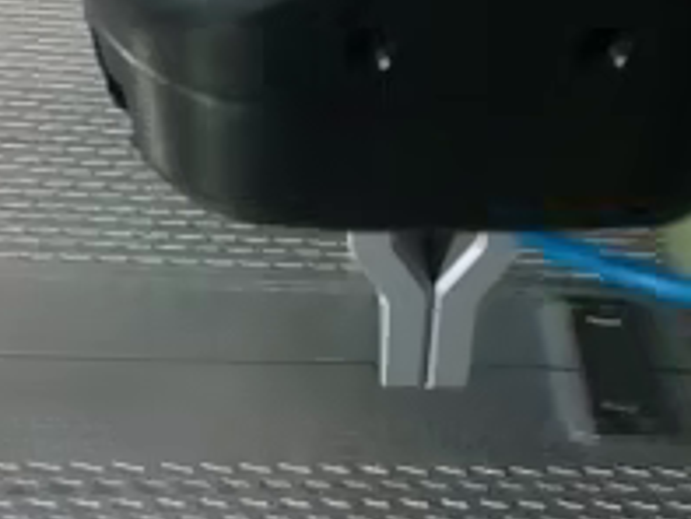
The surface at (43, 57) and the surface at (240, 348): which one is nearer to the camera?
the surface at (240, 348)
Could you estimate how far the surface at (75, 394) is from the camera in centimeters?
54.2cm
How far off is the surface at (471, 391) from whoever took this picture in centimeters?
57.9cm
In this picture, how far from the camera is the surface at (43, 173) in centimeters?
65.0cm
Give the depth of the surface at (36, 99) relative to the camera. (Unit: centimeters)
69.5cm
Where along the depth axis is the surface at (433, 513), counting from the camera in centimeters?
52.2cm
